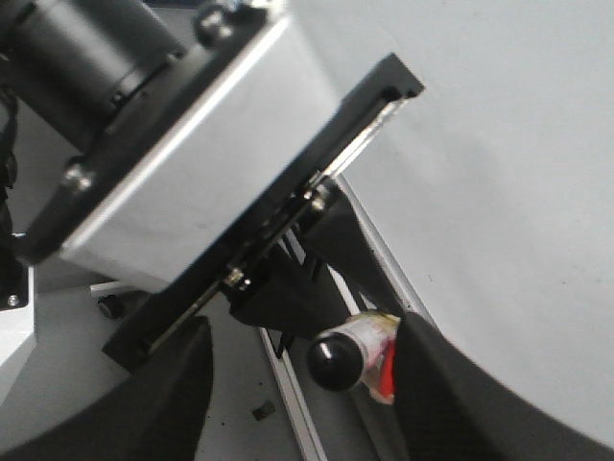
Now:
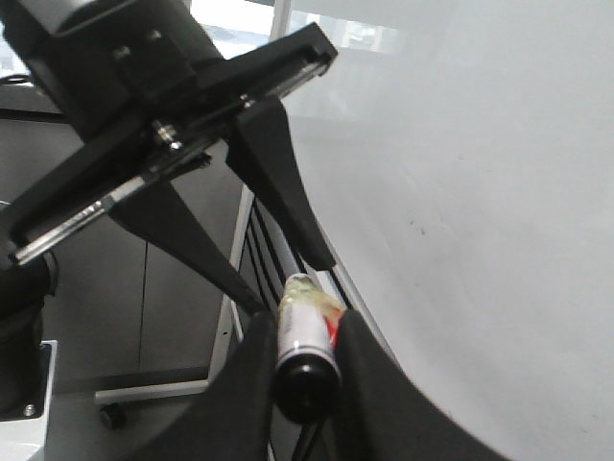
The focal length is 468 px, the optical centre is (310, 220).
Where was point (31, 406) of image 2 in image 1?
[14, 297]
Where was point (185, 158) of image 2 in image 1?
moved
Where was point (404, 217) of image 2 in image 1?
hidden
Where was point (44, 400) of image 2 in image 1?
[27, 289]
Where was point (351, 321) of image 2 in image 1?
on the gripper
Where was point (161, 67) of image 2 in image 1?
moved
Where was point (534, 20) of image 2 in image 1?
out of view
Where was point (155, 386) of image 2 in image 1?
hidden
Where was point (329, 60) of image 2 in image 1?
moved
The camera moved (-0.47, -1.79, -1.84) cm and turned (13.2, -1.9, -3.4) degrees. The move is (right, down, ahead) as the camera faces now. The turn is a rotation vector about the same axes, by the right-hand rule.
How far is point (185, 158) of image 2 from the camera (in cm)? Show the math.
Match in image 1: it moved, so can't triangulate
Depth by eye ≈ 19.0 cm
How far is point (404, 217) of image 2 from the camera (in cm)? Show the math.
Match in image 1: hidden, so can't triangulate
Depth by eye ≈ 41.8 cm
